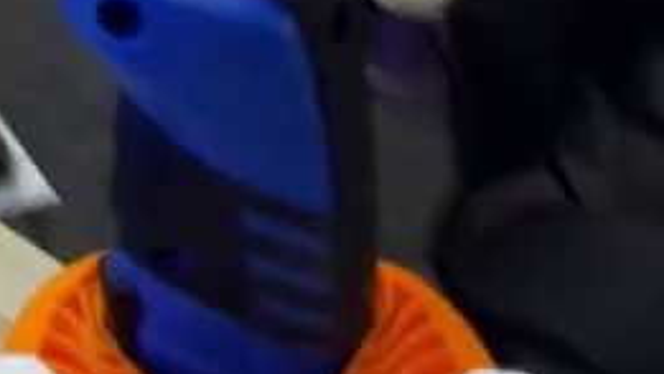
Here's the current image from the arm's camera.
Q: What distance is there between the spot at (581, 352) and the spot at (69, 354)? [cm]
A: 137.3 cm
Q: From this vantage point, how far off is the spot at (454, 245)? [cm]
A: 162.2 cm
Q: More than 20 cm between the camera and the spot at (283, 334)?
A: no
